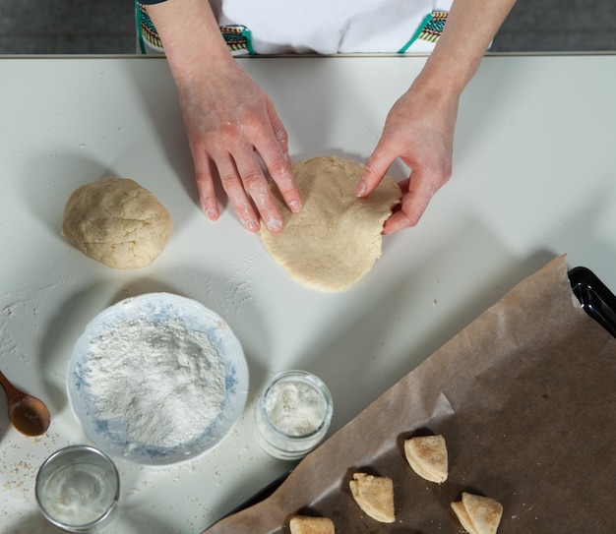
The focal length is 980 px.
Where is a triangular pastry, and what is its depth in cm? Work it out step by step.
Pixel: (374, 496)
Endpoints: (355, 473), (394, 520)
Apparent size = √((394 − 355)² + (520 − 473)²) = 61 px
Actual size ≈ 6.4 cm
Depth = focal length × actual size ÷ apparent size = 980 × 6.4 ÷ 61 = 102.8 cm
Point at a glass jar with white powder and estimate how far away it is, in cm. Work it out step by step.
Pixel: (292, 414)
Endpoints: (276, 456), (309, 373)
Apparent size = √((309 − 276)² + (456 − 373)²) = 89 px
Actual size ≈ 9.7 cm
Depth = focal length × actual size ÷ apparent size = 980 × 9.7 ÷ 89 = 106.8 cm
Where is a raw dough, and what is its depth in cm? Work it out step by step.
Pixel: (331, 224)
Endpoints: (303, 283), (360, 165)
Apparent size = √((360 − 303)² + (283 − 165)²) = 131 px
Actual size ≈ 15.7 cm
Depth = focal length × actual size ÷ apparent size = 980 × 15.7 ÷ 131 = 117.5 cm
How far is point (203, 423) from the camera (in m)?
1.057
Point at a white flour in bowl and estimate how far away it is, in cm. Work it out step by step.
Pixel: (156, 381)
Endpoints: (89, 352), (221, 408)
Apparent size = √((221 − 89)² + (408 − 352)²) = 143 px
Actual size ≈ 15.7 cm
Depth = focal length × actual size ÷ apparent size = 980 × 15.7 ÷ 143 = 107.6 cm
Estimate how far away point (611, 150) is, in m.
1.293
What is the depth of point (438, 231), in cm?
121.9
